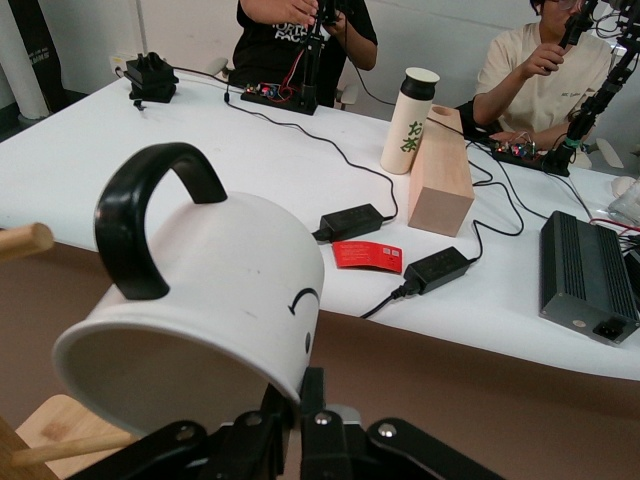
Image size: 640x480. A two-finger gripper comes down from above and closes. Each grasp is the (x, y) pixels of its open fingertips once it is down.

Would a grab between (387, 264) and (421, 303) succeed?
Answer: No

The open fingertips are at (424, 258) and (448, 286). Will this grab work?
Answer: Yes

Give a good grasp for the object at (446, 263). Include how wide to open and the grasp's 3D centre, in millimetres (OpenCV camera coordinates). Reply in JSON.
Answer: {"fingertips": [[427, 251], [462, 286]], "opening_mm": 87, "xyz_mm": [202, 40, 647]}

